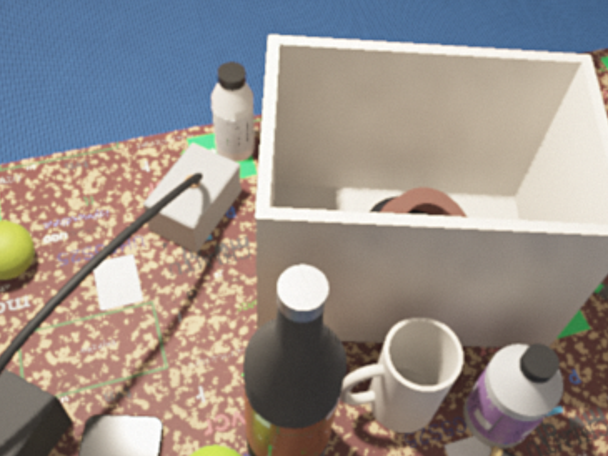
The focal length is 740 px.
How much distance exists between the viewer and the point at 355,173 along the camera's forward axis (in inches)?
32.80

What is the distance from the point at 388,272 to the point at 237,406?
0.21m

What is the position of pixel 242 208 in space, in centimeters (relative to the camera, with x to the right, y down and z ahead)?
(-6.9, -2.2, 83.7)

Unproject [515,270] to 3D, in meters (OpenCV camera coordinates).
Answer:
(0.180, 0.036, 0.626)

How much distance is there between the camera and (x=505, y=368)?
63.0cm

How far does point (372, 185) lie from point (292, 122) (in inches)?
5.52

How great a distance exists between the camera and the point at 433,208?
2.552 feet

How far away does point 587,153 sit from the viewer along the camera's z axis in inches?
25.96

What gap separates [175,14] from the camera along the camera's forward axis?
84.56 inches

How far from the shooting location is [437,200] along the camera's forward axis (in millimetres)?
770

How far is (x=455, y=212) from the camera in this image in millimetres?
777

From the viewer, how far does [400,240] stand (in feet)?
1.94

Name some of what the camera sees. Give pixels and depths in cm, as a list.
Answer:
- bottle (513, 395): 62.1 cm
